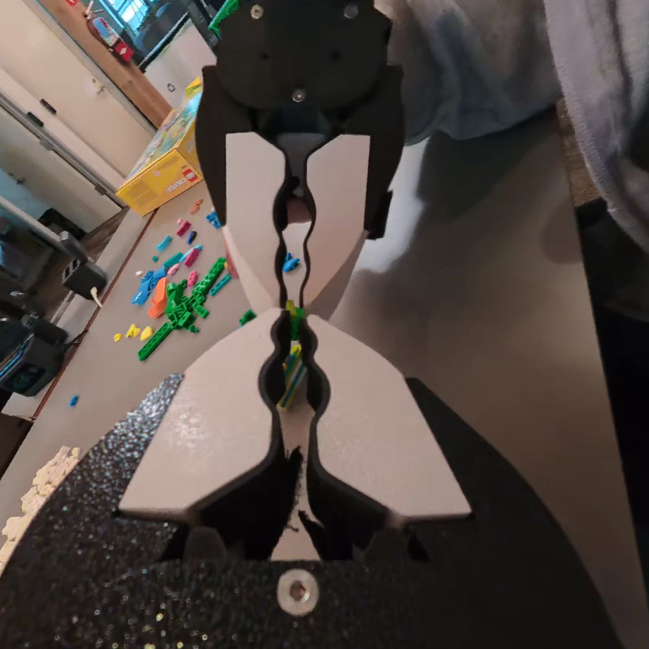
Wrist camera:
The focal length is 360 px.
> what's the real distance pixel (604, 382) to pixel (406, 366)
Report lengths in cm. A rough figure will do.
8 cm.
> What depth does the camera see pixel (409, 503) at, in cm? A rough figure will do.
6 cm.
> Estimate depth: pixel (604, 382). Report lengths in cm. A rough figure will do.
15 cm.
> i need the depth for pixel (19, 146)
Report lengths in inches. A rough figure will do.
145 in.
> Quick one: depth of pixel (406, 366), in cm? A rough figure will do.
20 cm.
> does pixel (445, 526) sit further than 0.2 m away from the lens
No.
